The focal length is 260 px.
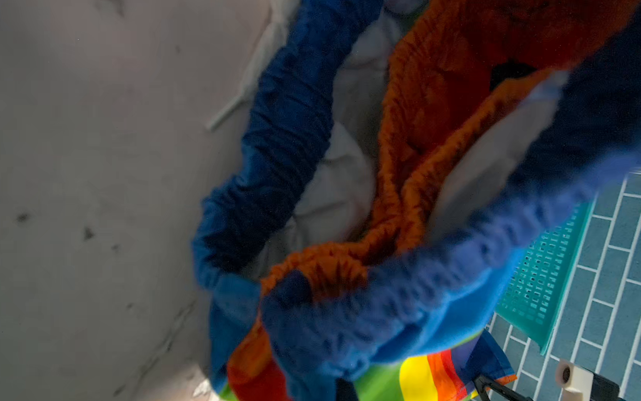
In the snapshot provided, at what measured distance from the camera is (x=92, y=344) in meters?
0.062

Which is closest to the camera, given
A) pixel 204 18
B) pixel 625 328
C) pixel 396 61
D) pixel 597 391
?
pixel 204 18

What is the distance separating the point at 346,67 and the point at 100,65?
2.72 inches

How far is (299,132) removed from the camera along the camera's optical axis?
8.3 cm

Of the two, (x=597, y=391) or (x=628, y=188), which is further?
(x=628, y=188)

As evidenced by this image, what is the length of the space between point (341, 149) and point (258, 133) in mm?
30

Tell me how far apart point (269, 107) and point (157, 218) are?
0.137ft

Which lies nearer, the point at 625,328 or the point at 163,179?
the point at 163,179

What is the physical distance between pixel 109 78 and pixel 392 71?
0.086 metres

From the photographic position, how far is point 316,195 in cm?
9.1

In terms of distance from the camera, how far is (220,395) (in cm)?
9.1

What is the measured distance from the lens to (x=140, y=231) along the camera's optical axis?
0.211 ft

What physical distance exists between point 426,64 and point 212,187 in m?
0.091

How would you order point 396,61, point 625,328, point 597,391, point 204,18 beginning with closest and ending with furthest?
point 204,18, point 396,61, point 597,391, point 625,328

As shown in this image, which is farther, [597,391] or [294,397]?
[597,391]

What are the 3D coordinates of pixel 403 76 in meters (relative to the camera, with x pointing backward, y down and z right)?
(-0.099, -0.044, 0.031)

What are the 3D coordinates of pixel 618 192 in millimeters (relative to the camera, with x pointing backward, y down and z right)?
(-618, -18, 725)

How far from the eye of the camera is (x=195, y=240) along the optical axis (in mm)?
73

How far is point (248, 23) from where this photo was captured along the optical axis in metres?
0.072

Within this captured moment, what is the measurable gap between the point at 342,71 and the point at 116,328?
0.319 feet

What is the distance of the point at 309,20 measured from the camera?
81 mm

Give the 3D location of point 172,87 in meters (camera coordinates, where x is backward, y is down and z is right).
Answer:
(-0.063, -0.025, -0.035)

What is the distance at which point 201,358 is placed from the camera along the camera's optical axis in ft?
0.277
